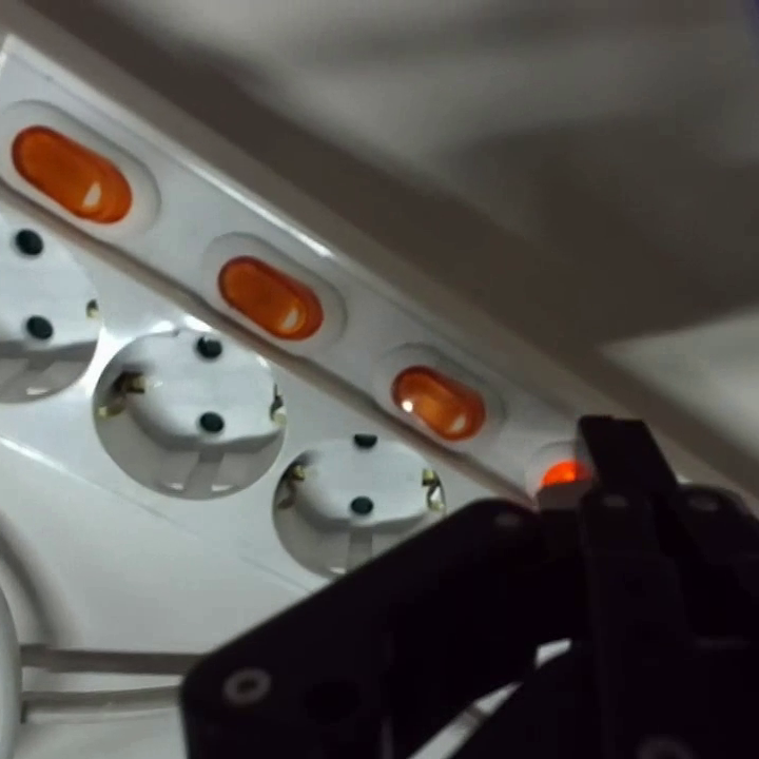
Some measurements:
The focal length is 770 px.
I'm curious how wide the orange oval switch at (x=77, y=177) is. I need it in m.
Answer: 0.012 meters
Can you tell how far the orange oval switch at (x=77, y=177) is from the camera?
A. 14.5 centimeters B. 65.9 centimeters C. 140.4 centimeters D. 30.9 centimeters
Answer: A
